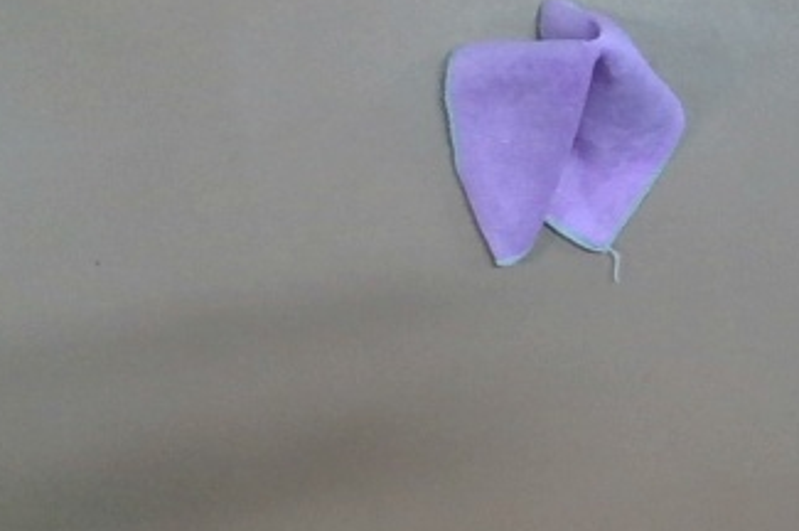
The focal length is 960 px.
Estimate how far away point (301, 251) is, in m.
0.624
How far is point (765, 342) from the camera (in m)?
0.630
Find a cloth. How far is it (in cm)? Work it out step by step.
Position in the image: (566, 126)
Edges: (463, 181), (665, 86)
Apparent span = √((665 − 463)² + (181 − 86)²) = 223 px
Physical span ≈ 13.8 cm
Depth = focal length × physical span ÷ apparent span = 960 × 13.8 ÷ 223 = 59.4 cm
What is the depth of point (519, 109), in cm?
58.5
